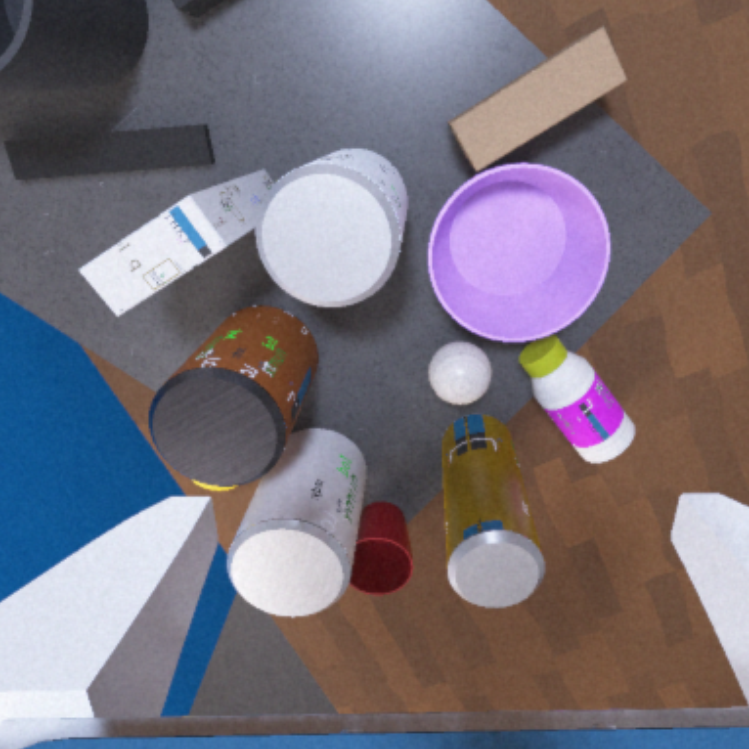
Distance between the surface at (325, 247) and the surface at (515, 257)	6.3 inches
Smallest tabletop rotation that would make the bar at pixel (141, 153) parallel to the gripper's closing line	5°
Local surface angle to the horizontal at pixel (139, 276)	0°
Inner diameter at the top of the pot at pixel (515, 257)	4.0 inches
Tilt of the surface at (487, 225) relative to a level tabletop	0°
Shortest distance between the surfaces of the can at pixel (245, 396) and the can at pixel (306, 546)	1.1 inches
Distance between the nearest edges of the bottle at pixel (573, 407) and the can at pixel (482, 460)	1.3 inches
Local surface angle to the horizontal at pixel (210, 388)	1°
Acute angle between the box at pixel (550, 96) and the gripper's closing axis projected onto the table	32°
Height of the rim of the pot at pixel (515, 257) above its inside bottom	1.9 inches
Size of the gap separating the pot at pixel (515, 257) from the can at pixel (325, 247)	0.6 inches
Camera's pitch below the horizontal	64°
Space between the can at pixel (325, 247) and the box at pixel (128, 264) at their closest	0.5 inches
